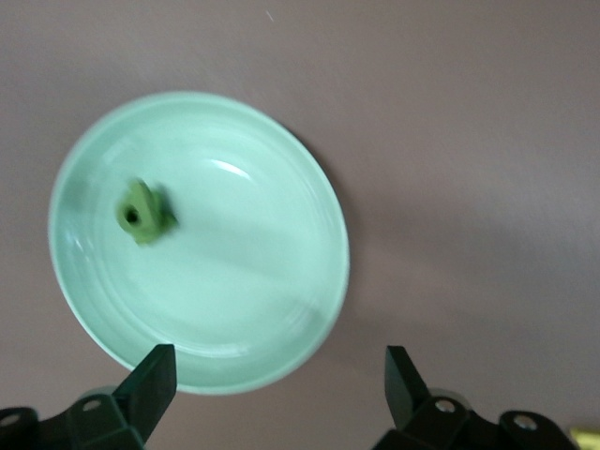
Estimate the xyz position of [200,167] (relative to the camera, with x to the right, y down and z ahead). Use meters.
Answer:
(-0.070, -0.042, 0.246)

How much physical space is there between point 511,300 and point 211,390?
0.216 m

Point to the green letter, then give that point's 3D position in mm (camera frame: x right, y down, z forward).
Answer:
(141, 212), at (-102, -10, 228)

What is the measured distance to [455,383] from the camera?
0.867 feet

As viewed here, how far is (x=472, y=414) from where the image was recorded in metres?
0.106

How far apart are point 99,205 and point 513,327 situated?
30.1 centimetres

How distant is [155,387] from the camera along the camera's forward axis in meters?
0.130

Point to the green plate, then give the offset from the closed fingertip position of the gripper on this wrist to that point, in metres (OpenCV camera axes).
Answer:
(310, 300), offset (0.016, -0.013, 0.085)

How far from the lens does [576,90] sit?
0.219 meters

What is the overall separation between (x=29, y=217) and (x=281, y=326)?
0.676ft

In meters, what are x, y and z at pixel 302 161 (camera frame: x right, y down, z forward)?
(0.000, -0.041, 0.222)

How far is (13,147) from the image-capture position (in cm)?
26.1

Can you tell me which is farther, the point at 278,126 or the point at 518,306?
the point at 518,306

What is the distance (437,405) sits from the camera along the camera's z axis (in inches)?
4.14

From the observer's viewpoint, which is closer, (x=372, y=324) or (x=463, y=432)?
(x=463, y=432)

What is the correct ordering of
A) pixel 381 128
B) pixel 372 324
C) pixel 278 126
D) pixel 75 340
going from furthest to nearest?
pixel 75 340 → pixel 372 324 → pixel 381 128 → pixel 278 126

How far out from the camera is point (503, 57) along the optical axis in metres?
0.219

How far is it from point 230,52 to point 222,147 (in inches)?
2.42

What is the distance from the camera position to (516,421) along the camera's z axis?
0.097 metres
